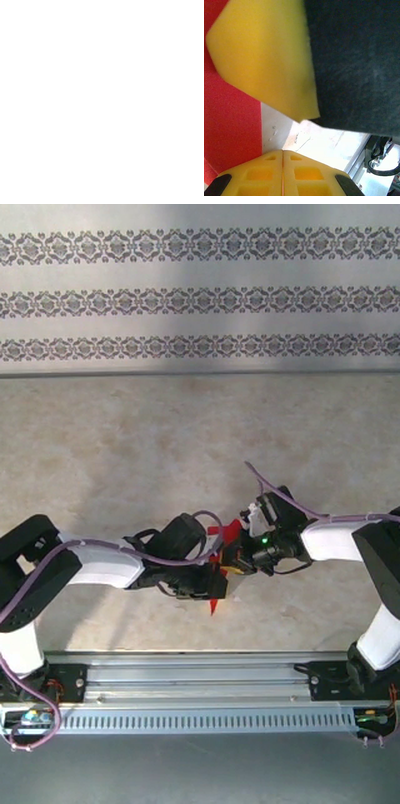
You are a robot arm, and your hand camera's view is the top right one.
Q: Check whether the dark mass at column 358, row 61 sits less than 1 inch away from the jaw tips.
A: No
